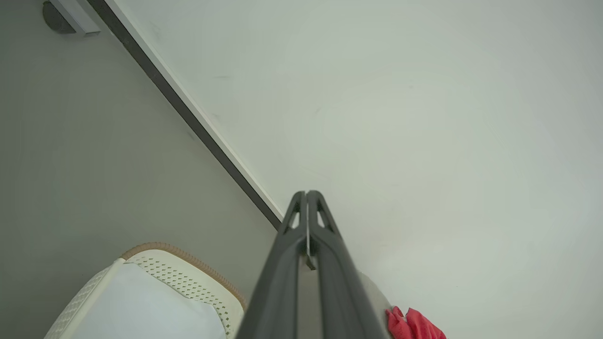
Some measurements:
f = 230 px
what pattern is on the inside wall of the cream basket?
rows of small holes

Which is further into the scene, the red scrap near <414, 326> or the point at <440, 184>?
The point at <440, 184>.

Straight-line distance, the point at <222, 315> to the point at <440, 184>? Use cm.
71.0 centimetres.

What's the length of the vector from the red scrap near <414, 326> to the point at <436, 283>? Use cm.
52.0 centimetres.

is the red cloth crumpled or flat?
crumpled

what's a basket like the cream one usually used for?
holding laundry or other items

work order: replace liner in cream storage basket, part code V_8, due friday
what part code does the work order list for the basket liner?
V_8

